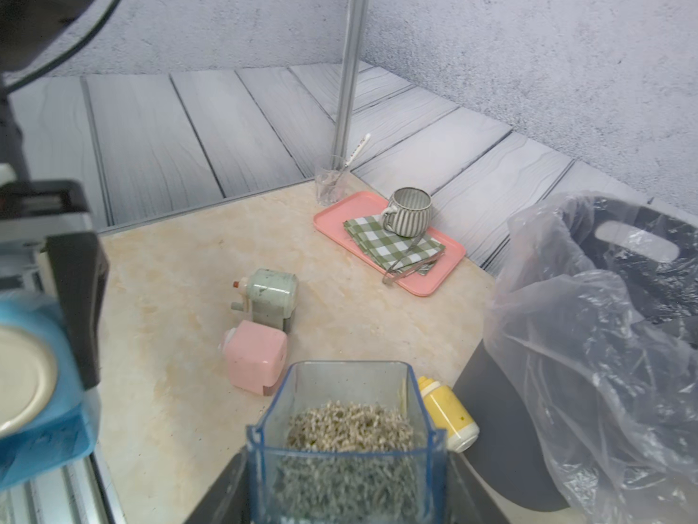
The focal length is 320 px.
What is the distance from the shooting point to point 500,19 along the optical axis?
55.9cm

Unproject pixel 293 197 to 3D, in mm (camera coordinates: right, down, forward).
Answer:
(-127, -135, 730)

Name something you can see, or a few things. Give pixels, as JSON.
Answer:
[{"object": "clear blue tray", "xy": [342, 447]}]

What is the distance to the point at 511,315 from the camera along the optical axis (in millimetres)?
262

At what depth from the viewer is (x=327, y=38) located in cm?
73.9

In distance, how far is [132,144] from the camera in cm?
59.9

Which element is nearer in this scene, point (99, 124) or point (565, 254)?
point (565, 254)

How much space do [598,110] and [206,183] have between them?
74.4cm

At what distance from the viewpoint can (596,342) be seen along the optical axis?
0.644 feet

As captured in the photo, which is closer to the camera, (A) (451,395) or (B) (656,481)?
(B) (656,481)

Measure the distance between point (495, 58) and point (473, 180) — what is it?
203 millimetres

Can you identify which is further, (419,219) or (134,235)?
(419,219)

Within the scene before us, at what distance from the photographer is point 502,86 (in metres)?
0.59

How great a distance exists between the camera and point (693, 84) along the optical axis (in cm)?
42.3

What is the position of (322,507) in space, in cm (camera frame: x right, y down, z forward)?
(-0.6, 5.5, 7.4)

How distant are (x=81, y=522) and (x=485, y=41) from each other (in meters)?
0.83

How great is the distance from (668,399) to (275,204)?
2.137 feet

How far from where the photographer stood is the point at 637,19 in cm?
44.3
